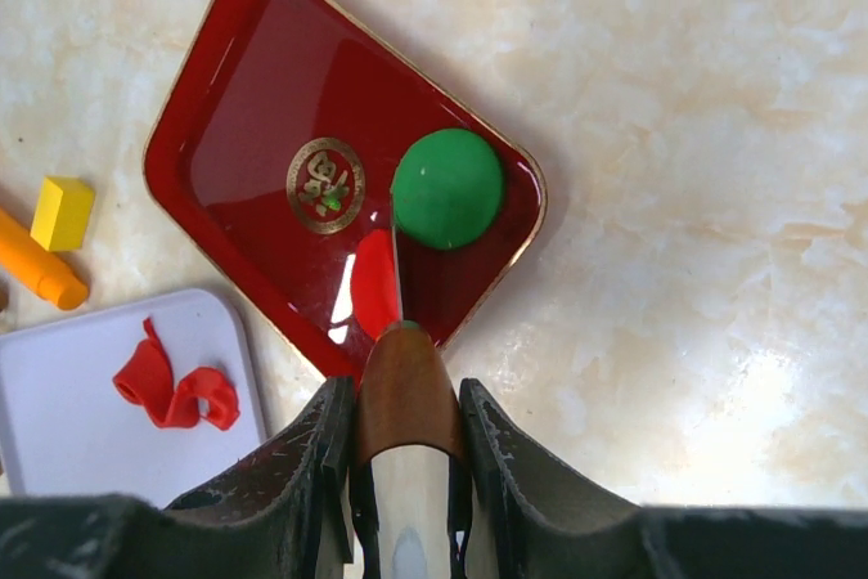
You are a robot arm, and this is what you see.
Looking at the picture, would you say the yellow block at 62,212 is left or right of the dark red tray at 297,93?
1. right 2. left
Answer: 2. left
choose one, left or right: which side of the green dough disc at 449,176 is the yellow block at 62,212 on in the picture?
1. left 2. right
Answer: 1. left
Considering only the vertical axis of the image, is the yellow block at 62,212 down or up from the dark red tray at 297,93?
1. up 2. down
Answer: 2. down
